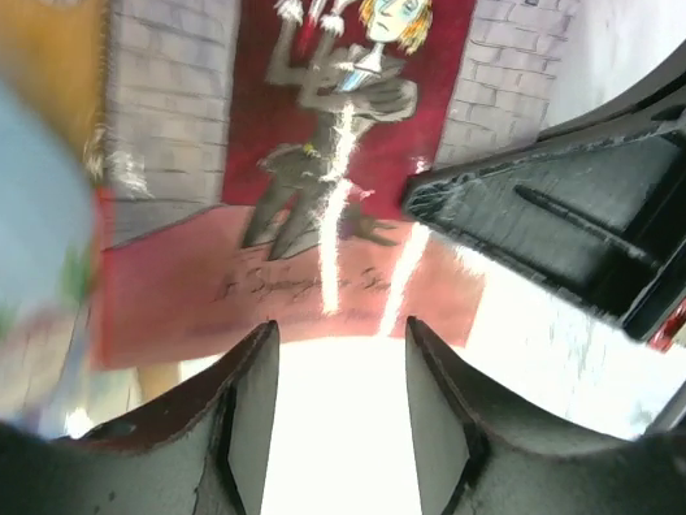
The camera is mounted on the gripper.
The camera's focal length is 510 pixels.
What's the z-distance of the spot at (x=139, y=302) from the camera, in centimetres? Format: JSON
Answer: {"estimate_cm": 13.2}
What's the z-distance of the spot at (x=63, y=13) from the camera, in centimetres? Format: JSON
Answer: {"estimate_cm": 10.7}
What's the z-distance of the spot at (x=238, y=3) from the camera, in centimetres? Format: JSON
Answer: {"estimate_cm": 12.5}
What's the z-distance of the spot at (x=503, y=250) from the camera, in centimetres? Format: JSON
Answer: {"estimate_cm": 17.0}
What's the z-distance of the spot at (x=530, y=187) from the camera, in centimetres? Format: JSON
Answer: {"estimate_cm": 16.1}
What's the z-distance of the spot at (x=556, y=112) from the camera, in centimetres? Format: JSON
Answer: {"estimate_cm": 22.9}
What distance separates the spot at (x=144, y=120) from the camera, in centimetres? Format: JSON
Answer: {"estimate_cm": 12.0}
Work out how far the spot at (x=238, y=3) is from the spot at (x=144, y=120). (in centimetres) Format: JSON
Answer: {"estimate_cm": 3.7}
